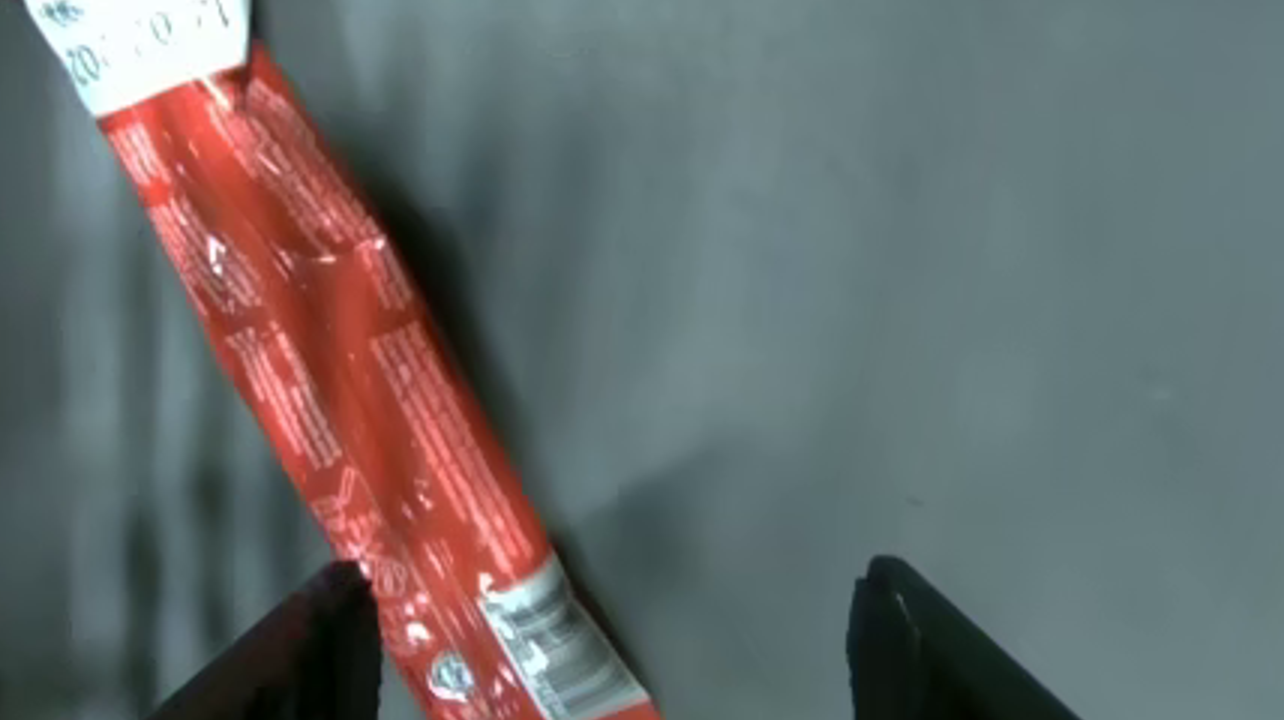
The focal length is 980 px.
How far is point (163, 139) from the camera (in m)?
0.12
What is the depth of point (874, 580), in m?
0.09
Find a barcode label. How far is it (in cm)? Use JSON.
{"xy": [580, 685], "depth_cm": 14.7}
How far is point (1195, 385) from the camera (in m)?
0.16
